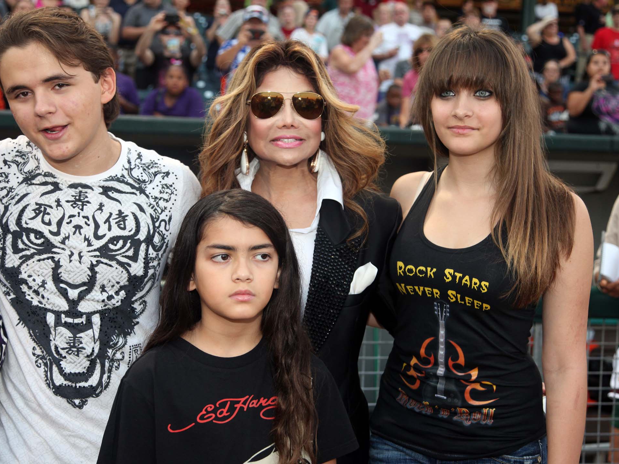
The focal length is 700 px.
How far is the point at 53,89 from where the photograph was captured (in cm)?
240

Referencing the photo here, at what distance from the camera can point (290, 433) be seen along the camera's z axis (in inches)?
84.1

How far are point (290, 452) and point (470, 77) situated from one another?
138 centimetres

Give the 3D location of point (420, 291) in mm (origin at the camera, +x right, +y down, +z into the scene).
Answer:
(386, 206, 2434)

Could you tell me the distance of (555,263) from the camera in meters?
2.35

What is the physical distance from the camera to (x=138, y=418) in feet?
6.79

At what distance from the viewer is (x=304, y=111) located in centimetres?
271

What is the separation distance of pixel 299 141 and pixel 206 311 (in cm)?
81

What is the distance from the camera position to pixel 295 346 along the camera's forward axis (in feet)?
7.57

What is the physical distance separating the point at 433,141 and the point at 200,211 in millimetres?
995

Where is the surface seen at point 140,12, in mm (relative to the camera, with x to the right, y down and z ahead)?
(-2232, -2900, 9277)

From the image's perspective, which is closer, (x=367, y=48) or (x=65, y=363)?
(x=65, y=363)

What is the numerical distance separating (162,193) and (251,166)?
0.47 meters

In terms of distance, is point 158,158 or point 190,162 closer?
point 158,158

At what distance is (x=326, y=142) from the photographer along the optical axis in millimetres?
2929

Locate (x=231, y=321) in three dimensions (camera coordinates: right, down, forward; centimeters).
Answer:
(-25, 29, 225)

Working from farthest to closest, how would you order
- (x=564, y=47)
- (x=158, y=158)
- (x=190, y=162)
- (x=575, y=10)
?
(x=575, y=10), (x=564, y=47), (x=190, y=162), (x=158, y=158)

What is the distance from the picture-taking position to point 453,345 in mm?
2384

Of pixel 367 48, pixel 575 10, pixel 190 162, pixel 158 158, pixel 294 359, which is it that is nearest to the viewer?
pixel 294 359

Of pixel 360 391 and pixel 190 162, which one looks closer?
pixel 360 391

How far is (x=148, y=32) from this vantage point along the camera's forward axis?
839 cm

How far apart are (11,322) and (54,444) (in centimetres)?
44

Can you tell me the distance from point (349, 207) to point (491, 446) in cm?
102
